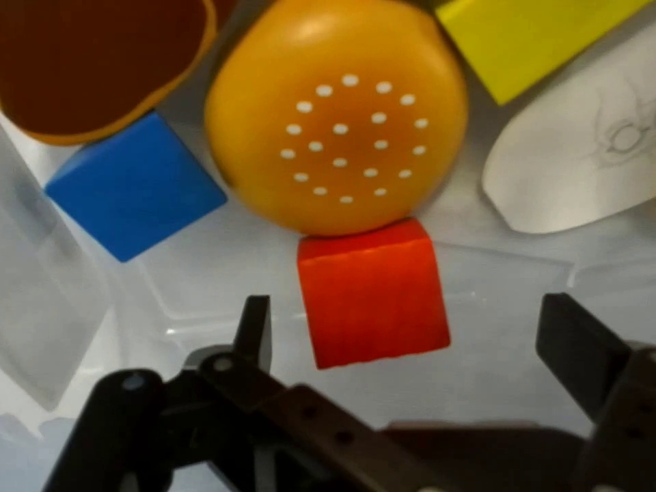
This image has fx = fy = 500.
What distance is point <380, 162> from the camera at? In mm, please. About 132 millimetres.
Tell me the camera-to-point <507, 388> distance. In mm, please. About 264 millimetres.
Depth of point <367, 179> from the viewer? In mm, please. About 136 millimetres.
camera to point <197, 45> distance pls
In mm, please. About 112 millimetres.
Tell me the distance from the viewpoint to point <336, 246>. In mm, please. About 153 millimetres.
